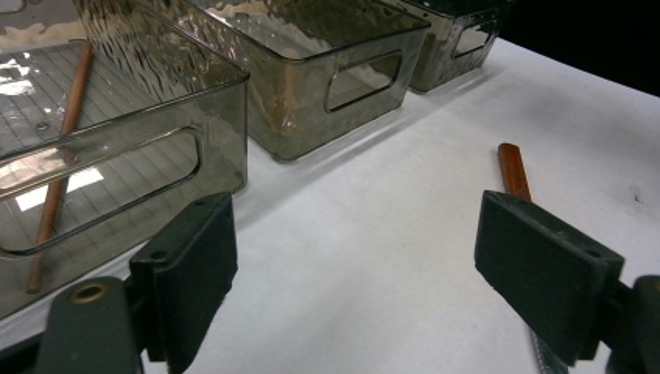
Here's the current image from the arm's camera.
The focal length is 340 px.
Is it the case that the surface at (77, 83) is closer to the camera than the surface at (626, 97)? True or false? true
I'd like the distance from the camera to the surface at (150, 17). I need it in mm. 215 mm
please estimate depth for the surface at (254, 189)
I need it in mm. 218 mm
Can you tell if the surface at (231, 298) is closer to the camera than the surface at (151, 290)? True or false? false
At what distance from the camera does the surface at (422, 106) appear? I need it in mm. 330 mm
